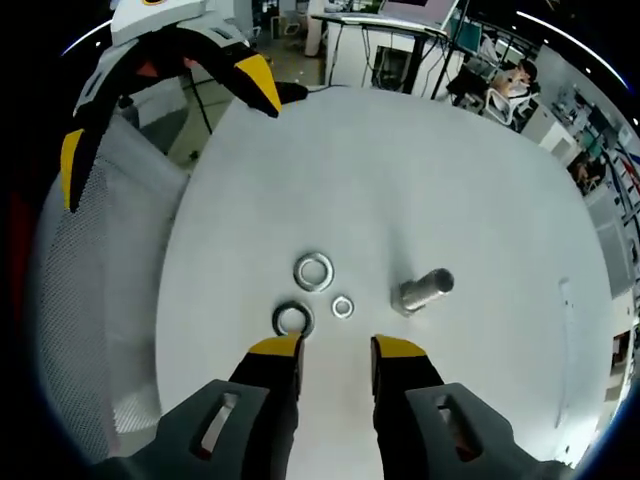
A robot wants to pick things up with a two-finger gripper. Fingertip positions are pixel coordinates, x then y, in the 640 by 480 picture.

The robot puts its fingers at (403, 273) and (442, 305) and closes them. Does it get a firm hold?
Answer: Yes

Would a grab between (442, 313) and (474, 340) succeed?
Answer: No

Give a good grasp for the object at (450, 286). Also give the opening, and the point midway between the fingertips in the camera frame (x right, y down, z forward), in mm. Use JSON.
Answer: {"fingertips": [[412, 329], [428, 256]], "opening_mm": 60, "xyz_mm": [70, 35, 147]}

